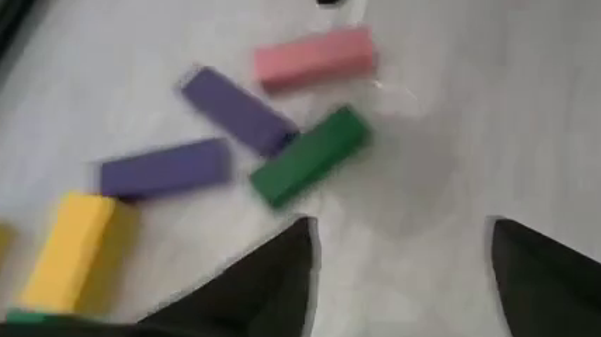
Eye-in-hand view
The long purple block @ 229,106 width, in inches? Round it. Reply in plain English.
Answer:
1 inch or so.
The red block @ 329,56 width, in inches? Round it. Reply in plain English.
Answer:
1 inch or so.
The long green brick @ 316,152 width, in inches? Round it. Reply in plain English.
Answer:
1 inch or so.
